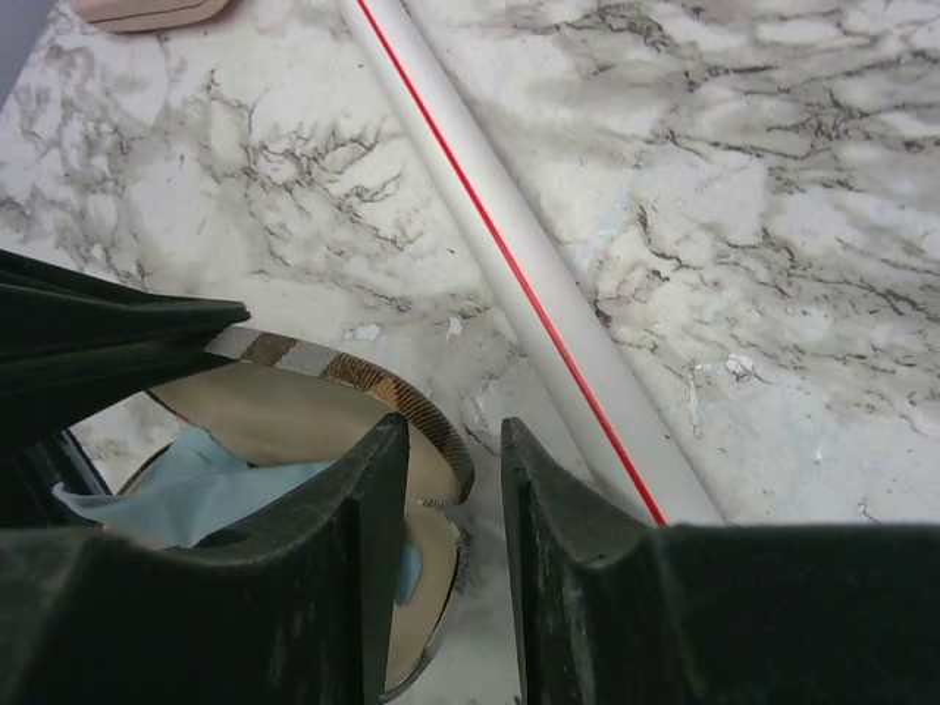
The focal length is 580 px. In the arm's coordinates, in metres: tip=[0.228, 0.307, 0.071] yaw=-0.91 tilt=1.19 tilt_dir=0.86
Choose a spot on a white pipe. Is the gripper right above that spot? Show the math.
White pipe: pixel (608, 414)
Spot straight below the gripper: (451, 432)
Error right in the picture ~ 0.034 m
Error up in the picture ~ 0.005 m
Picture right, in the arm's axes = (cos(yaw), sin(yaw)) = (cos(-0.91), sin(-0.91)) = (0.614, -0.790)
Picture up, in the arm's axes = (-sin(yaw), cos(yaw)) = (0.790, 0.614)
Move = error right * picture right + error up * picture up = 0.034 * (0.614, -0.790) + 0.005 * (0.790, 0.614) = (0.025, -0.024) m
New position = tip + move = (0.228, 0.307) + (0.025, -0.024) = (0.253, 0.283) m
Length of the move = sqrt(0.025**2 + (-0.024)**2) = 0.035 m
Lined up (within 0.02 m)? 0.035 >= 0.02, so no
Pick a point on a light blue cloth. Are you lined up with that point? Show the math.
Light blue cloth: pixel (200, 488)
Spot straight below the gripper: (451, 432)
Error right in the picture ~ -0.110 m
Error up in the picture ~ -0.009 m
Picture right, in the arm's axes = (cos(yaw), sin(yaw)) = (cos(-0.91), sin(-0.91)) = (0.614, -0.790)
Picture up, in the arm's axes = (-sin(yaw), cos(yaw)) = (0.790, 0.614)
Move = error right * picture right + error up * picture up = -0.110 * (0.614, -0.790) + (-0.009) * (0.790, 0.614) = (-0.075, 0.081) m
New position = tip + move = (0.228, 0.307) + (-0.075, 0.081) = (0.153, 0.388) m
Length of the move = sqrt((-0.075)**2 + 0.081**2) = 0.110 m
Lined up (within 0.02 m)? 0.110 >= 0.02, so no
